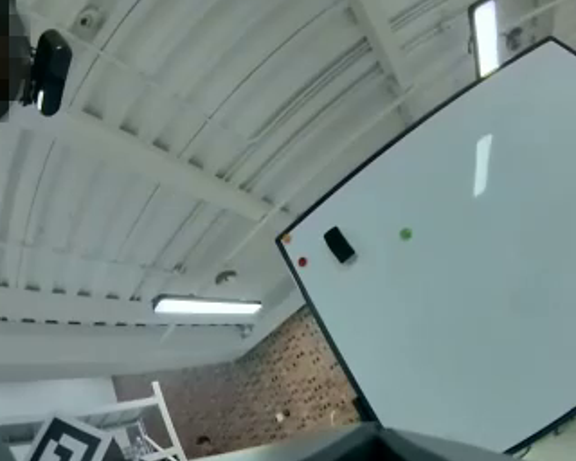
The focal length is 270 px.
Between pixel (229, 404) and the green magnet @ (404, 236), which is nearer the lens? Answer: the green magnet @ (404, 236)
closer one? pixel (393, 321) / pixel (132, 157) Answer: pixel (393, 321)
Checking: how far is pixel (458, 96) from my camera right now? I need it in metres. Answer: 0.715 metres
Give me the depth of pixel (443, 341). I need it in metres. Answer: 0.532 metres
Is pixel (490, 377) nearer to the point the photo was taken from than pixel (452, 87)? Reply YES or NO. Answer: YES
